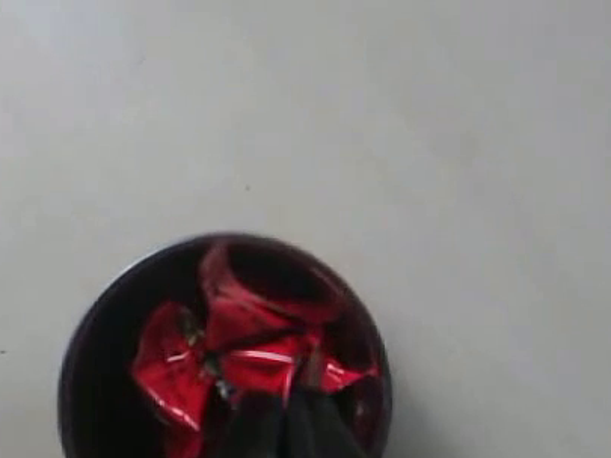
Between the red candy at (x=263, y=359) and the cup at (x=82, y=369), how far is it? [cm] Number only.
4

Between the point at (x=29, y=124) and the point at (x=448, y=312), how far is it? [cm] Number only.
14

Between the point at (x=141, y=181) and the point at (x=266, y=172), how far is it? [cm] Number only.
4

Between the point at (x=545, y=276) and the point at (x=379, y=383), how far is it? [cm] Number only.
10

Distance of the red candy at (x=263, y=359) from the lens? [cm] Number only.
16

